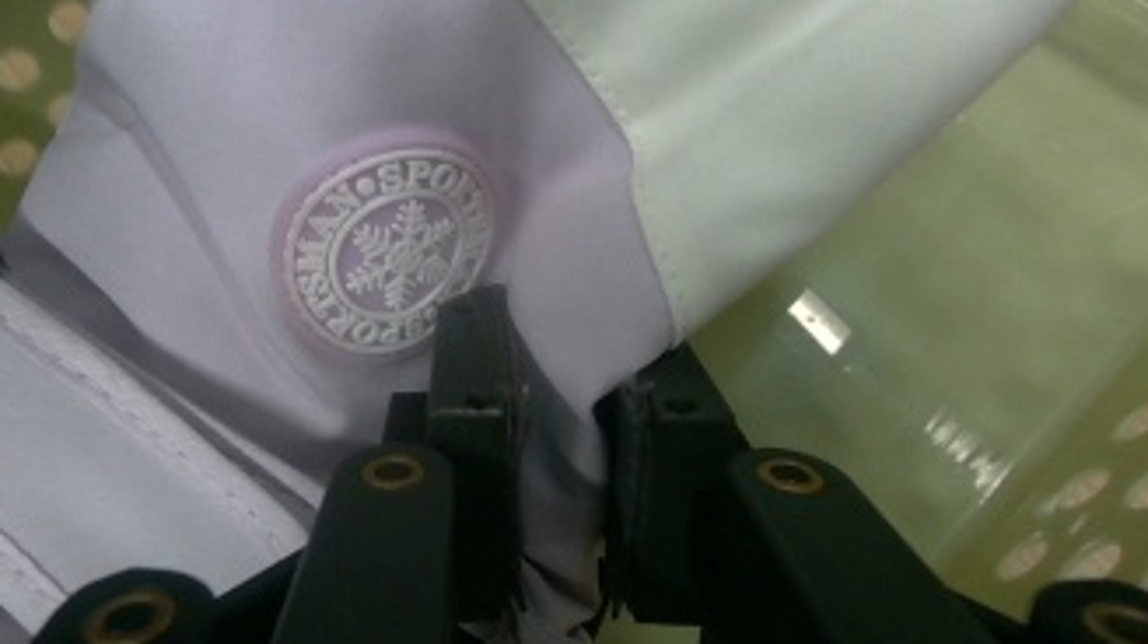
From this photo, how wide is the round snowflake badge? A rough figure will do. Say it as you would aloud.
twenty-six millimetres
